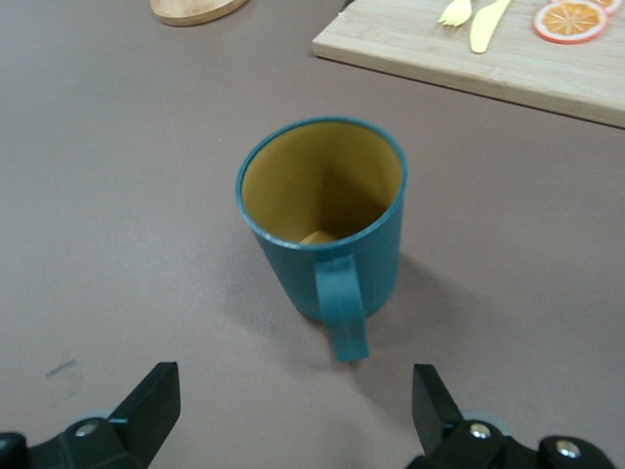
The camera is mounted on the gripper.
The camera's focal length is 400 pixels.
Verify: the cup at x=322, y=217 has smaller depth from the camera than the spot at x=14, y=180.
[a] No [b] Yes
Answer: [b] Yes
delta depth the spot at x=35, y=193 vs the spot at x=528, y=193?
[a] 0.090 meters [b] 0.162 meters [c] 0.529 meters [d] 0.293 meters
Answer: [a] 0.090 meters
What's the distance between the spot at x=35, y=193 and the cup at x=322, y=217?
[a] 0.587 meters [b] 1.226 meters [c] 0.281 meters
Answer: [c] 0.281 meters
